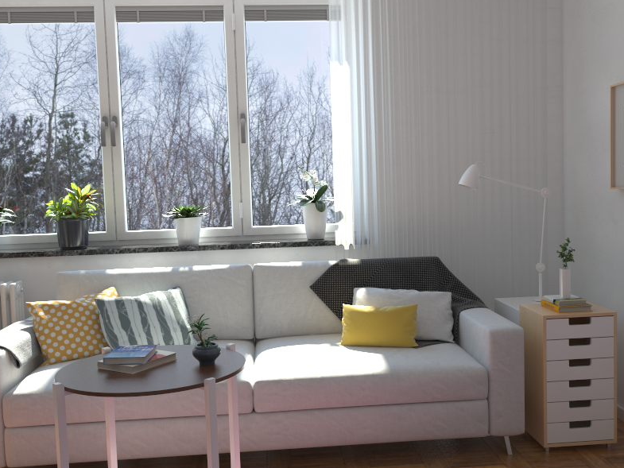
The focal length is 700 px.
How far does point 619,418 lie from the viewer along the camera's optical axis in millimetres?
3621

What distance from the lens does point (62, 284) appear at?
377 cm

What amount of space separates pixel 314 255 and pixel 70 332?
1439mm

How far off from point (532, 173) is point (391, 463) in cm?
196

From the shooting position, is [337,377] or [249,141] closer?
[337,377]

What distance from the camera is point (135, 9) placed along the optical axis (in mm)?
4248

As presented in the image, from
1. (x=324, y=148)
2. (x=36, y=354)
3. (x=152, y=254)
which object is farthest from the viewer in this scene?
(x=324, y=148)

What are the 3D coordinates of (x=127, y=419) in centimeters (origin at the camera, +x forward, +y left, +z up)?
(303, 79, -79)

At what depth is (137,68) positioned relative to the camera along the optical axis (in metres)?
4.29

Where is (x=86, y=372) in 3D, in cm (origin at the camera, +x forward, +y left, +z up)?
(233, 74, -45)

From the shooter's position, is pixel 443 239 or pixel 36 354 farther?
pixel 443 239

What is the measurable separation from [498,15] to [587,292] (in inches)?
66.0

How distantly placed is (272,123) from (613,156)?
198 centimetres

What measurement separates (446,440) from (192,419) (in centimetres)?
124

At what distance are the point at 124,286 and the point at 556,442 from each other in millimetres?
2287

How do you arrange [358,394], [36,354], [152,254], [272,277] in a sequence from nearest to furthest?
[358,394]
[36,354]
[272,277]
[152,254]

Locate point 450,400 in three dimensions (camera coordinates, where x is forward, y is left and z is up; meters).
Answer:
(3.12, -0.62, -0.74)

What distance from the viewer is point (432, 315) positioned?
3557 millimetres

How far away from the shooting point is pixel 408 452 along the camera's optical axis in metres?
3.29

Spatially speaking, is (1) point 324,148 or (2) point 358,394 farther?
(1) point 324,148

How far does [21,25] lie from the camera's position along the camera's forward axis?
13.9ft

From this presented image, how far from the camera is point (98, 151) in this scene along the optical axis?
431 cm

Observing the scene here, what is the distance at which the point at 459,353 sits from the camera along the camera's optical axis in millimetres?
3297
